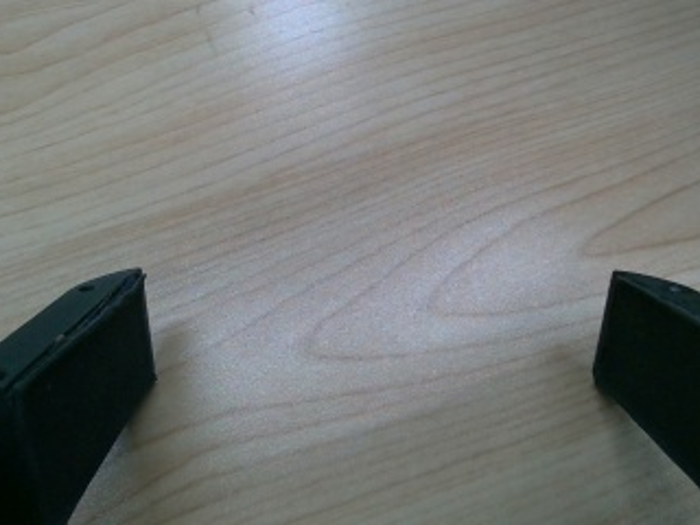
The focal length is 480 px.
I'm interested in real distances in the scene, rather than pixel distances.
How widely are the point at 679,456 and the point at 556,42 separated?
121mm

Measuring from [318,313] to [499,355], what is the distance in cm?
3.9

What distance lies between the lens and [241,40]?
14.0 centimetres

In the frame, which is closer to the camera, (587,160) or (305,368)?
(305,368)

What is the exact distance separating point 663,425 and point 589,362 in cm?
2.9

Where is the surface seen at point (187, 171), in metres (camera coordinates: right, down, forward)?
(-0.041, -0.023, 0.118)

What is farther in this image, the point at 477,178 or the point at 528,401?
the point at 477,178

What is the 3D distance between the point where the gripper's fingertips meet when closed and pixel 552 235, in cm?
4.5

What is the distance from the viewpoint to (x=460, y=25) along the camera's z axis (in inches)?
5.78

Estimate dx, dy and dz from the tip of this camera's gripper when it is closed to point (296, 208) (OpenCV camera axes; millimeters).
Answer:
(-18, -20, 1)

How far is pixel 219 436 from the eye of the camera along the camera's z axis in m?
0.091

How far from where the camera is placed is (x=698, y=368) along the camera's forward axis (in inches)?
2.57

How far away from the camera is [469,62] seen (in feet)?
0.457

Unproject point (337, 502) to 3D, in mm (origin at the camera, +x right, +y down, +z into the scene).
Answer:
(-2, 44, 87)

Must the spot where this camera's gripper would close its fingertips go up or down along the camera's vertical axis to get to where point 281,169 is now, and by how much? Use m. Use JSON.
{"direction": "up", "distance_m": 0.031}

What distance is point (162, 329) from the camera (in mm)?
100

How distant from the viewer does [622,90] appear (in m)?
0.136

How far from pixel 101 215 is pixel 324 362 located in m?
0.065

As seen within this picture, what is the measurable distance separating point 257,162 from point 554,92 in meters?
0.085

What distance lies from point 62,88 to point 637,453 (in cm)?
16.5

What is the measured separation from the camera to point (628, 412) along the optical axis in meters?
0.088

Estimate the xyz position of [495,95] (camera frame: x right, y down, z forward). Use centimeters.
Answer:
(4.0, -4.7, 13.4)

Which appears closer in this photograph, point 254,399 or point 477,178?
point 254,399

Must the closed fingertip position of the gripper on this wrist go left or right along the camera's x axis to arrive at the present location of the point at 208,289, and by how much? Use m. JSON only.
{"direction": "left", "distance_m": 0.036}

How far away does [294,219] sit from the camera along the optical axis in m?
0.113
